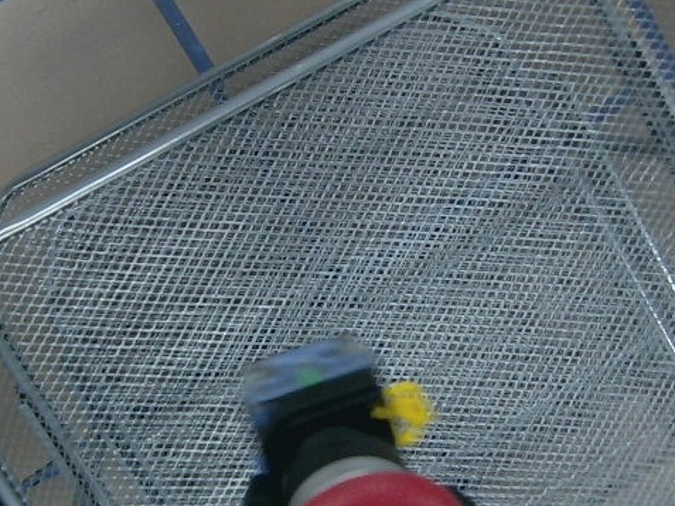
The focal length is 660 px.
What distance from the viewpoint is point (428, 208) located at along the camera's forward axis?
0.356 m

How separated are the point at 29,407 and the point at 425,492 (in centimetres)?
17.6

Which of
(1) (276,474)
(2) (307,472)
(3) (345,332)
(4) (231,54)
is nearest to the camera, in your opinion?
(2) (307,472)

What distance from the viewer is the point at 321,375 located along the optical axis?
19.4 centimetres

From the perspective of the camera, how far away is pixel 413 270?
1.160 feet

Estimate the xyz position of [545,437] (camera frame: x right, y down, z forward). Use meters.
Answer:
(0.113, 0.100, 0.359)

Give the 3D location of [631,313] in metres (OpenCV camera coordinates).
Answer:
(0.160, 0.033, 0.365)

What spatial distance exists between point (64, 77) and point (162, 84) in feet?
0.176

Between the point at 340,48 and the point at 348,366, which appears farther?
the point at 340,48

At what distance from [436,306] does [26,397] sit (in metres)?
0.205

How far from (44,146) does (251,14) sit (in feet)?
0.449

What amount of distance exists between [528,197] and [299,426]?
22.5 centimetres

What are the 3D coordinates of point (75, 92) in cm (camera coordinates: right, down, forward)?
(-14.6, -8.9, 36.3)

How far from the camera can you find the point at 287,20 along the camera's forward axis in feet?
1.234

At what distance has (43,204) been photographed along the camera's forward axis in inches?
8.38

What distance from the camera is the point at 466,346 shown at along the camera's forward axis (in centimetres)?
35.5

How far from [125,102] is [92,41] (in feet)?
0.123

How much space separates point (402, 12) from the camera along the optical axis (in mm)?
220

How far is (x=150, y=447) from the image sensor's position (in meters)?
0.349

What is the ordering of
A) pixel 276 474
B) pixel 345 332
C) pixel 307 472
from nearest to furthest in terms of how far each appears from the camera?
pixel 307 472
pixel 276 474
pixel 345 332

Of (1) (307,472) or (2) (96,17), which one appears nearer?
(1) (307,472)

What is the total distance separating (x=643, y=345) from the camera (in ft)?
1.201

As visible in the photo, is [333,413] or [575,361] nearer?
[333,413]
